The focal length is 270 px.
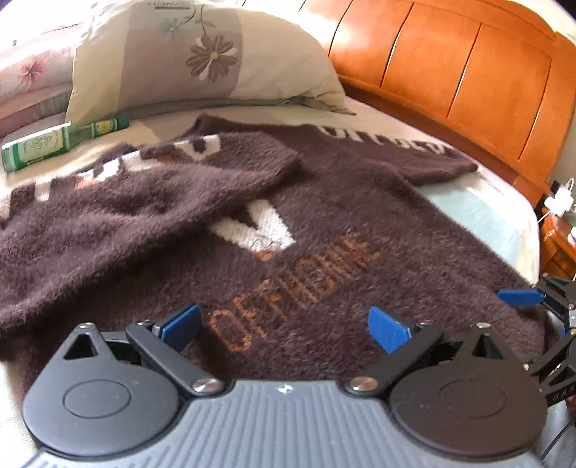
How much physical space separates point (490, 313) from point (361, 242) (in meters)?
0.144

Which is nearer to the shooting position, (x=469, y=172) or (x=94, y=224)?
(x=94, y=224)

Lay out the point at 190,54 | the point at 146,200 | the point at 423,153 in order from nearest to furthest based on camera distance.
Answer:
the point at 146,200, the point at 190,54, the point at 423,153

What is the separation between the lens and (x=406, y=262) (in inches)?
8.54

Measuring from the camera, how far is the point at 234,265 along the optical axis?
0.604ft

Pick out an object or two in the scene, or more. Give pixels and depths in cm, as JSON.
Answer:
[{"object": "fuzzy dark brown sweater", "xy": [324, 230], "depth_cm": 22.6}, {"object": "orange wooden headboard", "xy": [449, 75], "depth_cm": 57.7}]

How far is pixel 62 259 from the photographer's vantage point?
0.144m

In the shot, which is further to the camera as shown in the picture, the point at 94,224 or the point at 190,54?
the point at 190,54

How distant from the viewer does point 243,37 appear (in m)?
0.432

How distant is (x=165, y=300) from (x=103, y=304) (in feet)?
0.140

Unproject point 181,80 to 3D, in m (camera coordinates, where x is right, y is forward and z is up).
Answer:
(-0.190, 0.404, 0.298)

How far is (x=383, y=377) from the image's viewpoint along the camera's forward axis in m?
0.061

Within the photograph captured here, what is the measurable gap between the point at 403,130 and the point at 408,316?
0.619 m

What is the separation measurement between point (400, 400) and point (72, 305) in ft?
0.587

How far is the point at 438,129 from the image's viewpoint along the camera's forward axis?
2.185ft

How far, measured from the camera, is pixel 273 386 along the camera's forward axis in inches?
2.32

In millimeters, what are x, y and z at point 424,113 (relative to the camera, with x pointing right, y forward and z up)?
(429, 678, 396)

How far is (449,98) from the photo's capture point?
1.990 feet
